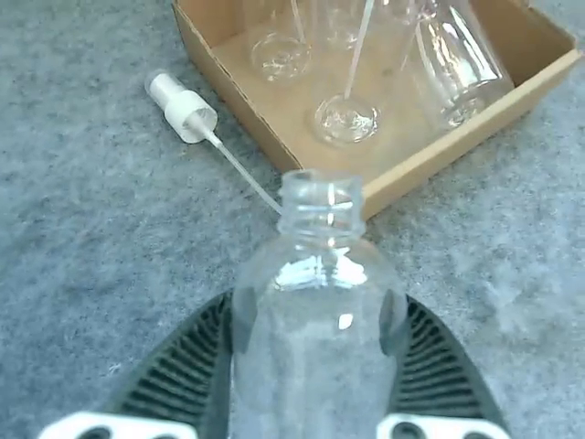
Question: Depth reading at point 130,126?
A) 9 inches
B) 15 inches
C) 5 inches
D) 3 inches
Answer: A

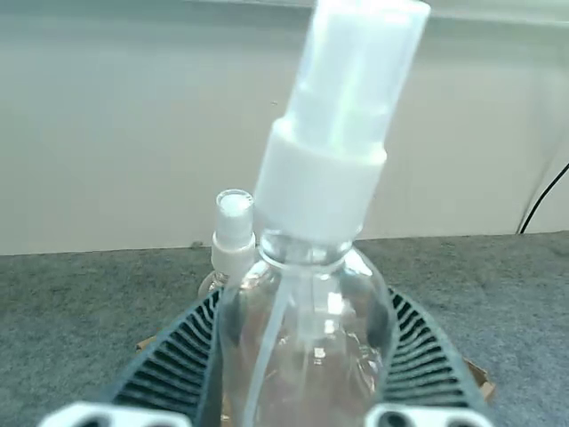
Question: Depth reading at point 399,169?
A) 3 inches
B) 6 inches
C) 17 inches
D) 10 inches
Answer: C

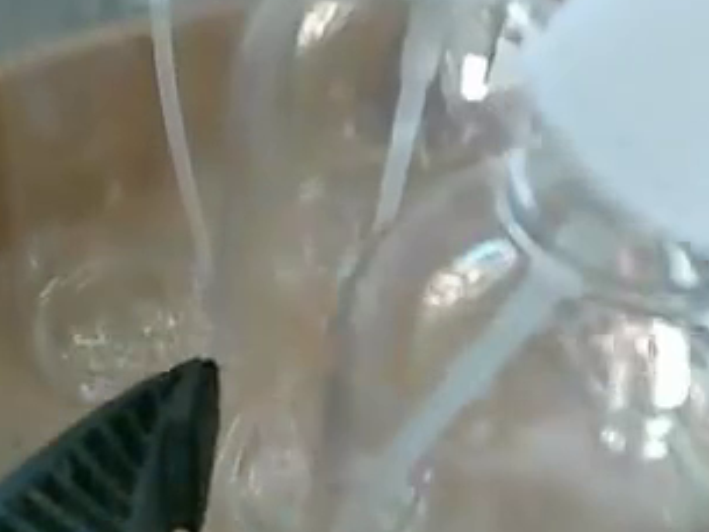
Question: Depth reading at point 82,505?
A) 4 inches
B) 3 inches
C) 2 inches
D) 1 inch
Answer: A

